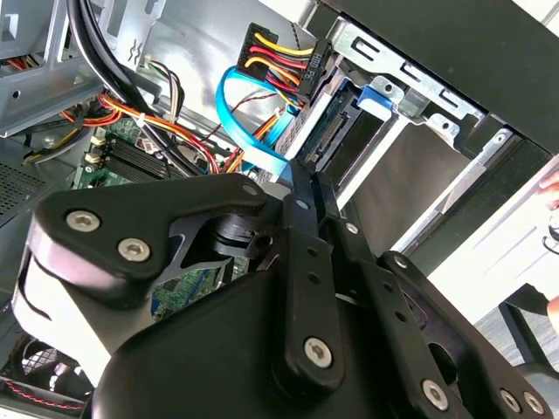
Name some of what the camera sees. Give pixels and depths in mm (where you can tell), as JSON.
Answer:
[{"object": "black power plug", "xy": [306, 61]}, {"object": "disk", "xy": [336, 131], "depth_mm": 179}, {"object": "blue data cable", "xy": [227, 115]}]

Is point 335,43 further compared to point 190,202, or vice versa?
point 335,43

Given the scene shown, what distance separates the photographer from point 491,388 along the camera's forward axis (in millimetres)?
80

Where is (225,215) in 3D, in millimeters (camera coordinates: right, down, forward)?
(-16, 2, 106)

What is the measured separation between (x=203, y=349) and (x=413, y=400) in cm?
4.0

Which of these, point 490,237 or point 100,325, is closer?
point 100,325

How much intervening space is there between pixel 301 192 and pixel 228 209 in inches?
1.55

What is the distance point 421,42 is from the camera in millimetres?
138

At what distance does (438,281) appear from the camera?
1.408ft

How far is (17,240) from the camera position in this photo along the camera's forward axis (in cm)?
30.2

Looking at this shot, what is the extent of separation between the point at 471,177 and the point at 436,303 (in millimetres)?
95

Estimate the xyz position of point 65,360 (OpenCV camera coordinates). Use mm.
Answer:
(-204, 147, 327)

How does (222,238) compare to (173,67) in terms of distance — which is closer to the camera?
(222,238)

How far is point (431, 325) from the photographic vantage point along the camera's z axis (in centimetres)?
10.2

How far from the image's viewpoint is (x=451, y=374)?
0.306ft

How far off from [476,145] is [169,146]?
0.206 meters

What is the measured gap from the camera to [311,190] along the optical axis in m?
0.143

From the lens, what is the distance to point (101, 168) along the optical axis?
33.2 cm
